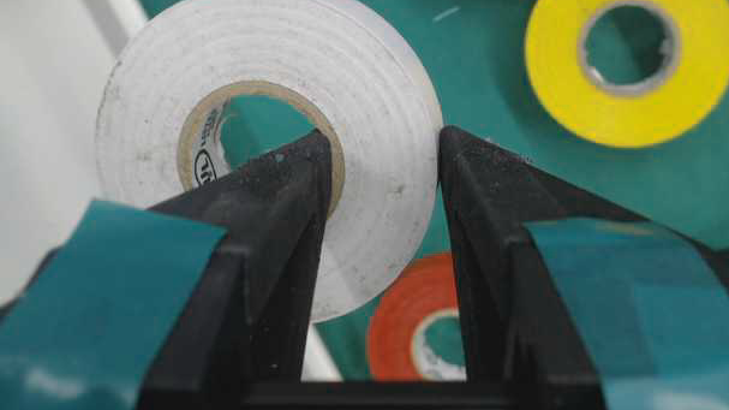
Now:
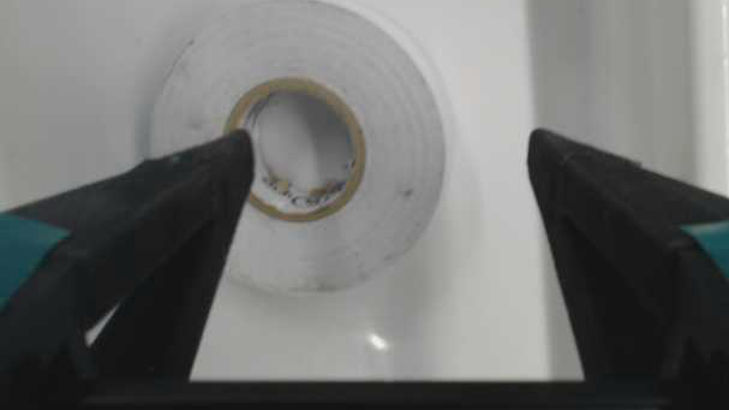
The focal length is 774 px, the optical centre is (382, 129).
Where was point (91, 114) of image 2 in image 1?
out of view
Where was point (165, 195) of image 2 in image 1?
on the gripper
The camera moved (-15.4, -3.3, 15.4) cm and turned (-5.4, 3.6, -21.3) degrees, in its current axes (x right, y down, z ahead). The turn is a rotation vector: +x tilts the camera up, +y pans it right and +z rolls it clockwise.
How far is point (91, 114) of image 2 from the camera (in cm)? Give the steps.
In image 1: out of view, so can't triangulate
Depth by eye ≈ 22.1 cm
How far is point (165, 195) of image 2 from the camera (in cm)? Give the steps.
In image 1: it moves with the camera, so can't triangulate
Depth by eye ≈ 10.4 cm
